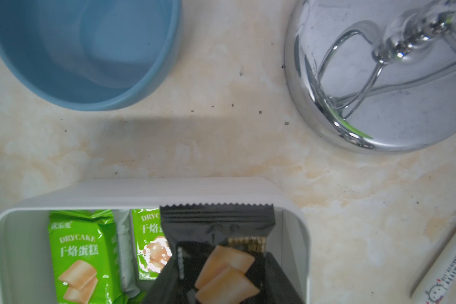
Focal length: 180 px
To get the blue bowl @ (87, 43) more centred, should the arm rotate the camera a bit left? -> yes
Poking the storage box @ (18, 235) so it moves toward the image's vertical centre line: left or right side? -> left
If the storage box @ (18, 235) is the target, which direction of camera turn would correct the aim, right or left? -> left
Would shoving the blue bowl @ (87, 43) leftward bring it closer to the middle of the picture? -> no
